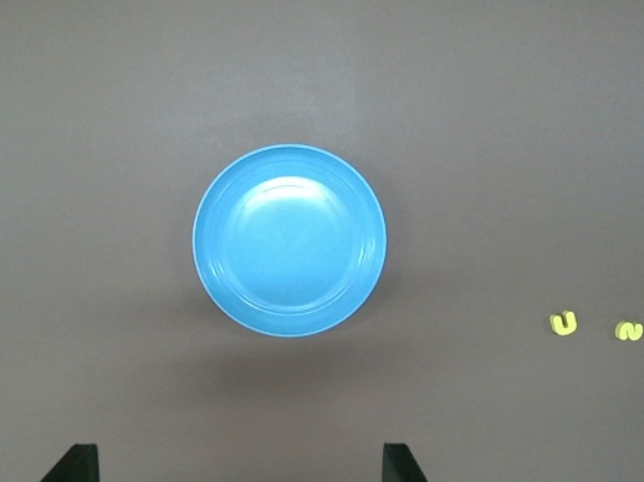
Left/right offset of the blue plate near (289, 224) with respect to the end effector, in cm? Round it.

3 cm to the right

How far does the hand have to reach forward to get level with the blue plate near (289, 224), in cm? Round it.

35 cm

